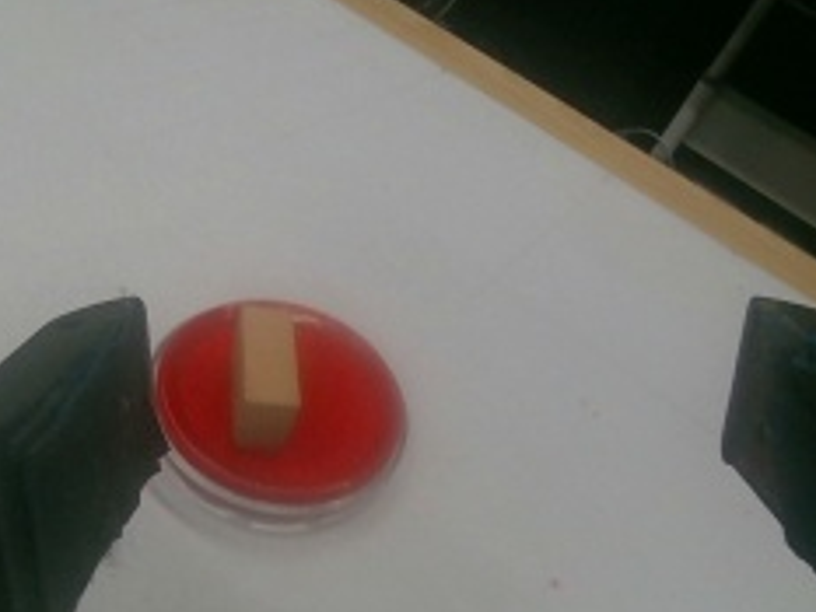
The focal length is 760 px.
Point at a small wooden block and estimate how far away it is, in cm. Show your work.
Position in the image: (264, 375)
Edges: (267, 306), (267, 449)
Apparent span = 449 − 306 = 143 px
Physical span ≈ 4.1 cm
Depth = focal length × physical span ÷ apparent span = 760 × 4.1 ÷ 143 = 21.8 cm
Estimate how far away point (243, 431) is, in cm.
20.5
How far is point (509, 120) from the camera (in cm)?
44.6
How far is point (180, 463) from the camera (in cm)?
20.7
